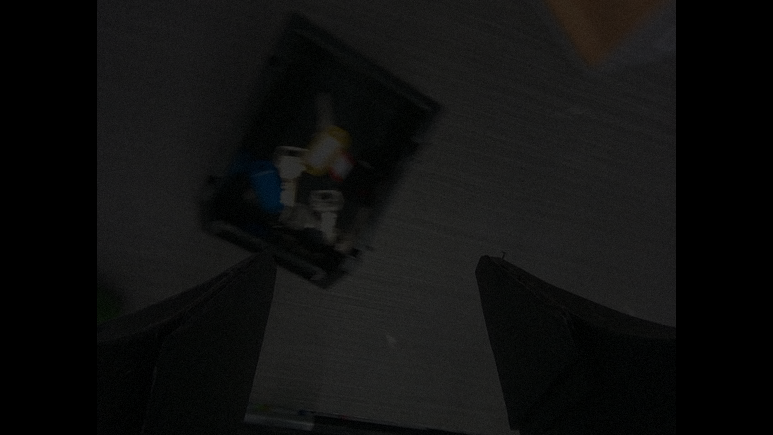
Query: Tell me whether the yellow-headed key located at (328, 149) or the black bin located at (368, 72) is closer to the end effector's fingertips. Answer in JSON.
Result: {"result": "black bin"}
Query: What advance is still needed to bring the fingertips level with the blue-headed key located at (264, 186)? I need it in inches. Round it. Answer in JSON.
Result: {"result_in": 6}
